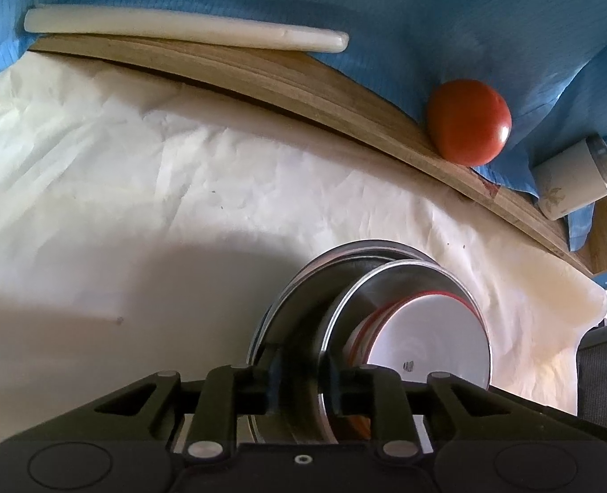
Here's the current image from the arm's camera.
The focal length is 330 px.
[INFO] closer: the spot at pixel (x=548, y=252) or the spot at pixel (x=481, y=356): spot at pixel (x=481, y=356)
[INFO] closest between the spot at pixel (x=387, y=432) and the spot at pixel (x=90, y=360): spot at pixel (x=387, y=432)
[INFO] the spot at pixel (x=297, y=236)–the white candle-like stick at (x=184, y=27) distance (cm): 15.9
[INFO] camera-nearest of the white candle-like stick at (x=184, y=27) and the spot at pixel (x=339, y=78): white candle-like stick at (x=184, y=27)
